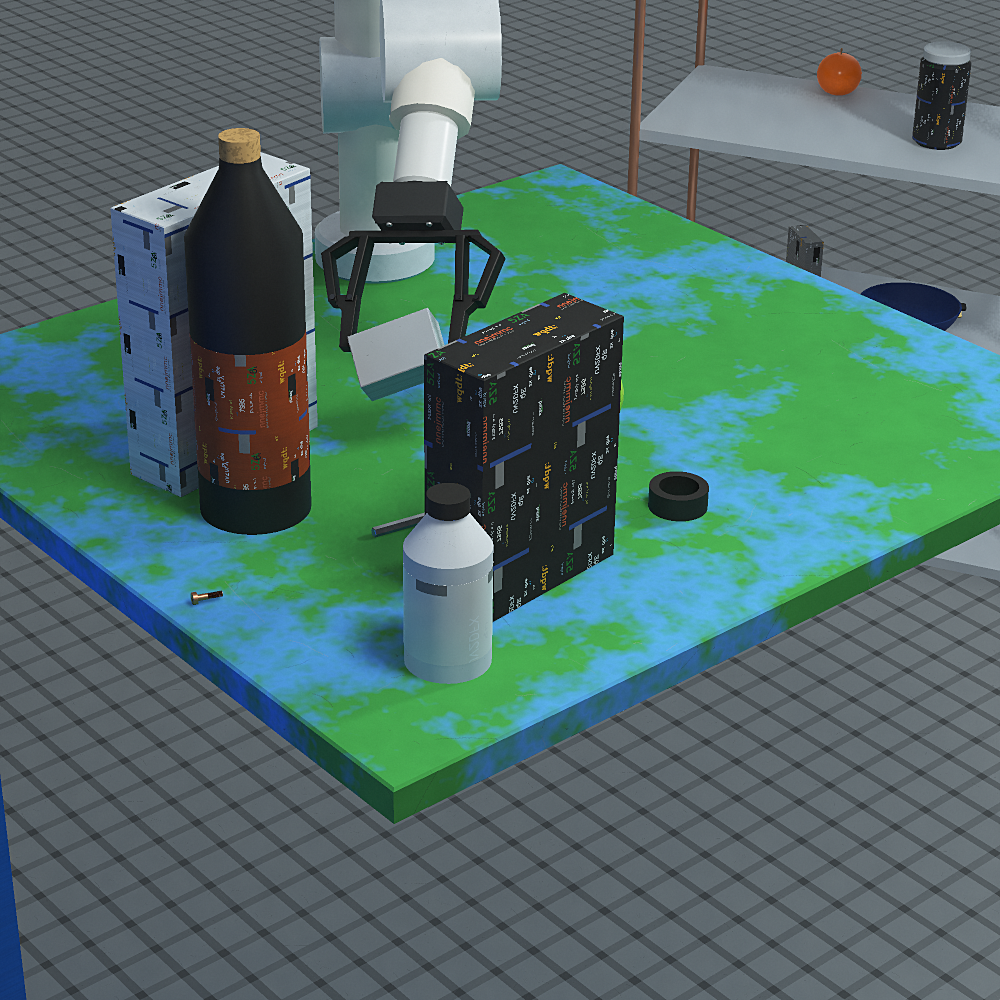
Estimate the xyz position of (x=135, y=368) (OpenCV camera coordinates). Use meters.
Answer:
(-0.287, -0.103, 1.803)

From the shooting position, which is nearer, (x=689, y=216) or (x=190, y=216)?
(x=190, y=216)

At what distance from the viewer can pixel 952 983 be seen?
8.963 feet

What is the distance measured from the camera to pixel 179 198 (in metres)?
1.763

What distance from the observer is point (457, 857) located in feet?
9.600

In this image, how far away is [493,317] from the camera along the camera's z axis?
6.993ft

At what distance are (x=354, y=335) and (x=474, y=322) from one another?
0.981 ft

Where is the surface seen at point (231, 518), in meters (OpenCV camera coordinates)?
(-0.208, 0.014, 1.777)

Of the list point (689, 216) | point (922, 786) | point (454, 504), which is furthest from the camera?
point (689, 216)

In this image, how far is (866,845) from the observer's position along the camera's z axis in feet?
9.707

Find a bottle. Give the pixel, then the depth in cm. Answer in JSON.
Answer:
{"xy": [248, 347], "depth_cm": 170.1}

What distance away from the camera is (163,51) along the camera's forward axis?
18.528 ft

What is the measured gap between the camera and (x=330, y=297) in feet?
6.114

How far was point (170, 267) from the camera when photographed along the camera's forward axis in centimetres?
173.4

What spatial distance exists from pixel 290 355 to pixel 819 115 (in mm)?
1923

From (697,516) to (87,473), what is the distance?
0.495m

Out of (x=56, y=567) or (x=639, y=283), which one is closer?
(x=639, y=283)

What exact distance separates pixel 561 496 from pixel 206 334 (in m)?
0.291
